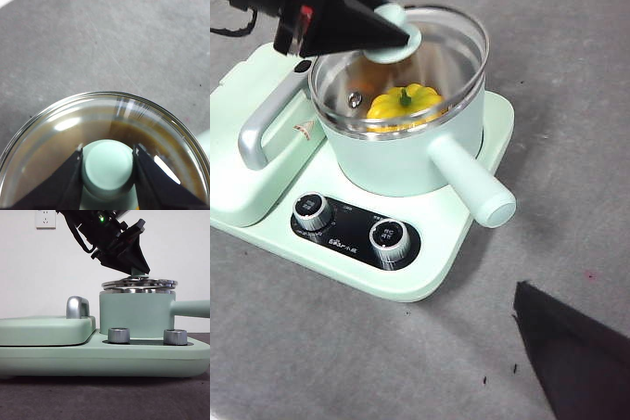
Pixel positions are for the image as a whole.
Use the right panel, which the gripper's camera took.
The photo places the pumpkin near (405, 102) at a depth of 39.1 centimeters.
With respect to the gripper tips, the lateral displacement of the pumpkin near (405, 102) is 4.3 centimeters to the right.
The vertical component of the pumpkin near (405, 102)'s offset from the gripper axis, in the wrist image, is 1.3 centimeters up.
